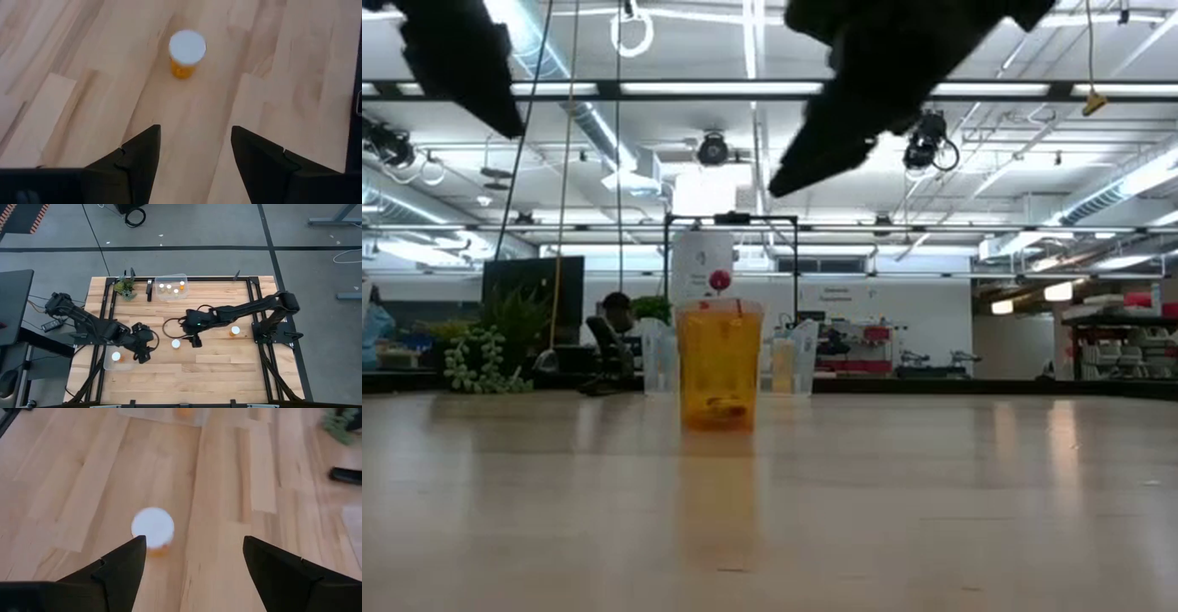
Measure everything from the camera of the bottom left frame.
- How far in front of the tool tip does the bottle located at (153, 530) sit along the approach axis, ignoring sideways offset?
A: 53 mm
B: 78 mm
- B
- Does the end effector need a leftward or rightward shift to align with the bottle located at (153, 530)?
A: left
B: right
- A
